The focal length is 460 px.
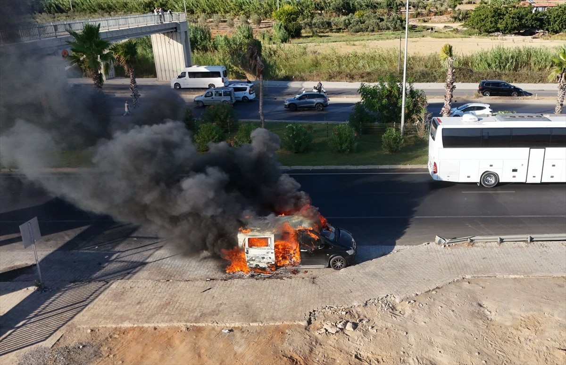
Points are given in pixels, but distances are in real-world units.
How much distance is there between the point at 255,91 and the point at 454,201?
85.0ft

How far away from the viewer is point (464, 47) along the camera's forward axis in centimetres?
4922

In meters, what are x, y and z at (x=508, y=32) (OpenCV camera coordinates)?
(27.53, -18.35, 55.94)

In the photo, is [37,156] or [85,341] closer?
[85,341]

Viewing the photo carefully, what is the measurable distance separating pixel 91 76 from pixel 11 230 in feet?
34.8

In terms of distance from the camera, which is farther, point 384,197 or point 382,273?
point 384,197

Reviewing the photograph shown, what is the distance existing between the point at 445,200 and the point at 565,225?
12.8 ft

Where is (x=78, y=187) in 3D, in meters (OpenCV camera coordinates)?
(-7.31, 0.17, 16.39)

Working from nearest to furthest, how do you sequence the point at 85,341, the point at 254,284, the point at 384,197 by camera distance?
the point at 85,341
the point at 254,284
the point at 384,197

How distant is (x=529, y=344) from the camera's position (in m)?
9.47

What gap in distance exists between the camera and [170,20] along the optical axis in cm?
3891

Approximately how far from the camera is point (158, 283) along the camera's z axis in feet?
39.5

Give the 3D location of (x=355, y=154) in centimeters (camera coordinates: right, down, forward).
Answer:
(356, -138, 2244)

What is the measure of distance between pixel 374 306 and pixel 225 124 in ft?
54.5

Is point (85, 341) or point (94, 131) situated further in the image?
point (94, 131)

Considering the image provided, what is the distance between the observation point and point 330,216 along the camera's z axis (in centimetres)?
1591

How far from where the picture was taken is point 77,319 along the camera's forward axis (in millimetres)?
10672

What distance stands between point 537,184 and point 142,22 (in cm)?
3022

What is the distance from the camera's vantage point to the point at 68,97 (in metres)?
18.2

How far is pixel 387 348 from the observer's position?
9.37 metres

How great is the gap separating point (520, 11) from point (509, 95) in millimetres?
27350

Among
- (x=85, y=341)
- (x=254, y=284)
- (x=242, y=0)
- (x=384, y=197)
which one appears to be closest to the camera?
(x=85, y=341)

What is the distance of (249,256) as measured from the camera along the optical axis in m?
12.1
